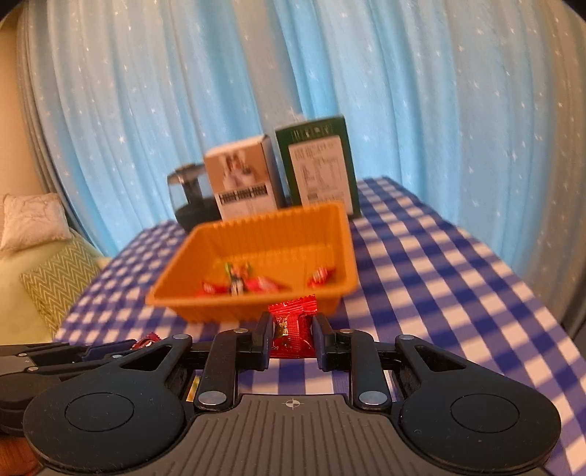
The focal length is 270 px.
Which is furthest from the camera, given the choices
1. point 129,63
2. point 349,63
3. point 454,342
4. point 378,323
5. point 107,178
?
point 107,178

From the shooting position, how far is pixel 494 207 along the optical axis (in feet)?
2.295

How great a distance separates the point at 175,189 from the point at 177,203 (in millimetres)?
40

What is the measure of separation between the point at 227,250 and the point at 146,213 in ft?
2.618

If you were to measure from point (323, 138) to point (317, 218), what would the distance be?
0.145 metres

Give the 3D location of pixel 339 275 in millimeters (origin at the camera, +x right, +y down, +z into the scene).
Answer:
(64, 29, 360)

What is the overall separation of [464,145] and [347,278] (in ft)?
2.239

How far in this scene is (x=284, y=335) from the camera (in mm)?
131

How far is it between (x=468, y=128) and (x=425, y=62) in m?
0.228

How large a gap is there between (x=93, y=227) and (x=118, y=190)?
13.66 inches

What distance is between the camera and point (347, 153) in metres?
0.471

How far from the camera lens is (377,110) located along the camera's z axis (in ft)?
2.156

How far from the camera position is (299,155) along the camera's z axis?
0.468 meters

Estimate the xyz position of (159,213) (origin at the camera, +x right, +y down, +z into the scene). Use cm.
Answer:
(-56.6, -17.1, 108.0)

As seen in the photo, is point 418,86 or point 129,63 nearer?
point 418,86

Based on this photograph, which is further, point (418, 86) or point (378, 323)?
point (418, 86)

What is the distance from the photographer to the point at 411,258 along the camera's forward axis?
0.388 m

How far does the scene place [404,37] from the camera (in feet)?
1.824

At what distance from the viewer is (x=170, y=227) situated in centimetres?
76.3

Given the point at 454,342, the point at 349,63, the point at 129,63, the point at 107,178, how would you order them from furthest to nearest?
1. the point at 107,178
2. the point at 129,63
3. the point at 349,63
4. the point at 454,342

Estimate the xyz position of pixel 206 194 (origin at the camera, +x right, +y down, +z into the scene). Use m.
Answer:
(-0.219, -0.154, 0.681)

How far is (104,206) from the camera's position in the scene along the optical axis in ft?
3.743
